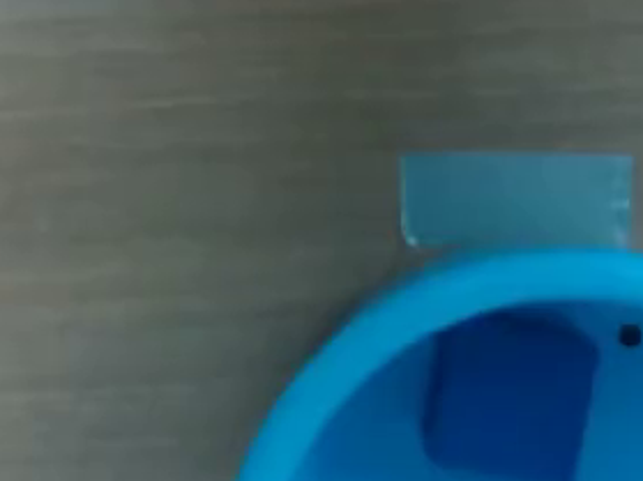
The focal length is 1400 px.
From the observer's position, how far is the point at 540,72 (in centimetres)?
26.2

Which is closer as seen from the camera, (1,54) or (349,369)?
(349,369)

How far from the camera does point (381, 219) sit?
0.872ft

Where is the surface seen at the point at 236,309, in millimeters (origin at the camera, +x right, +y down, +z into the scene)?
(-16, 13, 268)

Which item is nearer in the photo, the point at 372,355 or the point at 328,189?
the point at 372,355

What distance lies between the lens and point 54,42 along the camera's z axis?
0.861 feet

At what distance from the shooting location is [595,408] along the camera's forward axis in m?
0.26

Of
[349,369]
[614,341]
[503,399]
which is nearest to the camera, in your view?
[349,369]

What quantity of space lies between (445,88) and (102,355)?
0.270ft

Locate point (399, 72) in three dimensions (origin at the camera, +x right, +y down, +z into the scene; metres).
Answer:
(0.015, -0.031, 0.262)

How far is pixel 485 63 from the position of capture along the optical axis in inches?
10.32

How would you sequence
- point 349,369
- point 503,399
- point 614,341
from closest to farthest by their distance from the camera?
1. point 349,369
2. point 503,399
3. point 614,341

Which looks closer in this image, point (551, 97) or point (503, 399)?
point (503, 399)

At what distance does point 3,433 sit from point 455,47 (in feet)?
0.37

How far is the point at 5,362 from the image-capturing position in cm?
27.0

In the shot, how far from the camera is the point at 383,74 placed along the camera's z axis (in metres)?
0.26

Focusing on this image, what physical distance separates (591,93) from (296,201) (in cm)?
5.9

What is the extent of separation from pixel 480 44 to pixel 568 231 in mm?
39

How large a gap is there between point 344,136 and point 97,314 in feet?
0.19

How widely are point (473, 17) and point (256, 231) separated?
5.7cm

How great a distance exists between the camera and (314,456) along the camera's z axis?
260mm

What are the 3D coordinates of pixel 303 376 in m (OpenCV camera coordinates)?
(-0.003, 0.019, 0.195)

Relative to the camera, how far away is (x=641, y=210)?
265 millimetres
